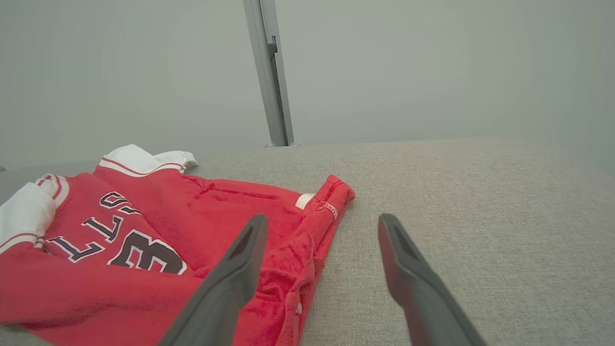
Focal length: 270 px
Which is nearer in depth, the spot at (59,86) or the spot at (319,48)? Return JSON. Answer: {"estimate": "spot at (319,48)"}
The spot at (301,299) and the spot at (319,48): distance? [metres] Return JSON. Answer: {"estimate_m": 0.617}
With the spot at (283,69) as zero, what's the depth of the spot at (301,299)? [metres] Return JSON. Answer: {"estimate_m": -0.530}
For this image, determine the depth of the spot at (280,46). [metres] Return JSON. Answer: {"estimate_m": 0.666}
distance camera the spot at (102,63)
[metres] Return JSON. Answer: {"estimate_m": 0.735}
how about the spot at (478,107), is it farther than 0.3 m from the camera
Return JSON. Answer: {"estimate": true}
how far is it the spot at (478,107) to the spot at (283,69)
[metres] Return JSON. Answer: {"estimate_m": 0.489}
